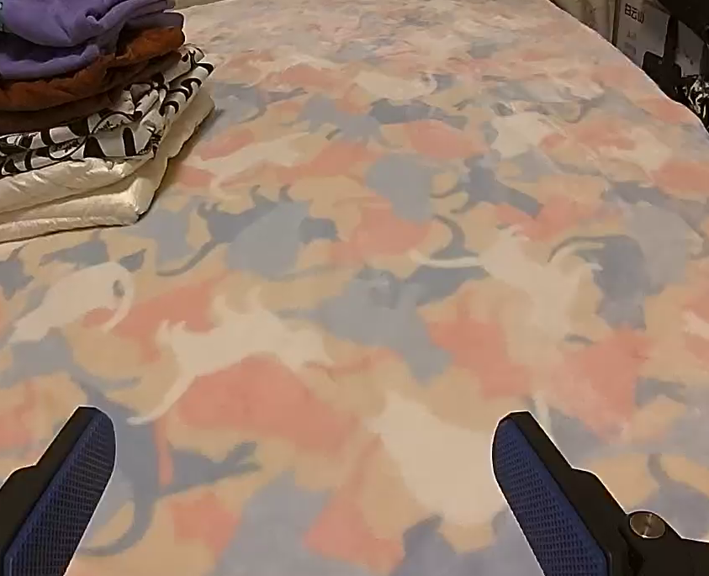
Euclidean distance the pastel cat-print blanket at (451, 243) to point (264, 356) = 9.4 in
Euclidean distance point (640, 186) to point (500, 151) = 8.1 in
Euclidean distance point (398, 453) to point (486, 138) = 19.8 in
Euclidean distance point (377, 271) to point (169, 489) = 11.5 in
